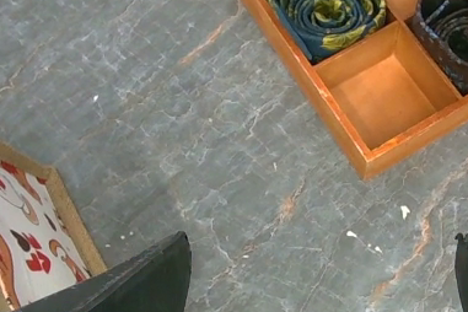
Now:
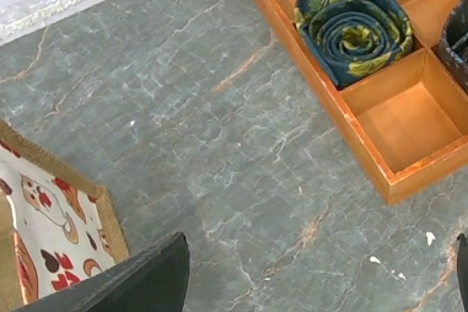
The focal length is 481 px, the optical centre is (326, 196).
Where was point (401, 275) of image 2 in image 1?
[377, 249]
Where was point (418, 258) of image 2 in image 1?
[393, 231]
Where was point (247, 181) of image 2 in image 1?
[220, 157]
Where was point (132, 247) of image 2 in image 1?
[101, 228]
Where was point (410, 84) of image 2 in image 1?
[383, 56]
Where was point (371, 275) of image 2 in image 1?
[348, 250]
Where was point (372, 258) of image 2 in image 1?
[349, 233]
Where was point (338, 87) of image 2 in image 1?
[312, 62]
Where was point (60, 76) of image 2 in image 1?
[12, 48]
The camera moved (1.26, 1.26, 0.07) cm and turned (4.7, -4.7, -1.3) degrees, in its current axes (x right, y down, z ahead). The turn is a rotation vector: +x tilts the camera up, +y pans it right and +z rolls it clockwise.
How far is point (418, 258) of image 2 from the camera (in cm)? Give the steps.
Match in image 1: (393, 231)
Lens distortion: small
Without the rotation = (393, 231) rotated by (-4.7, 4.7, 1.3) degrees = (433, 274)
Shift in y = 274 - 258 = 16 px
Pixels from centre = 274 - 196 = 78 px
Depth = (focal length * move down - pixels from centre * move ahead) / shift = (481 * 1.26 - 78 * 0.07) / 16 = (606.06 - 5.46) / 16 = 600.6 / 16 = 37.5 cm
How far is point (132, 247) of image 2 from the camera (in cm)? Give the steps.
Match in image 1: (101, 228)
Lens distortion: small
Without the rotation = (101, 228) rotated by (-4.7, 4.7, 1.3) degrees = (145, 262)
Shift in y = 262 - 247 = 15 px
Pixels from centre = 262 - 196 = 66 px
Depth = (focal length * move down - pixels from centre * move ahead) / shift = (481 * 1.26 - 66 * 0.07) / 15 = (606.06 - 4.62) / 15 = 601.44 / 15 = 40.1 cm
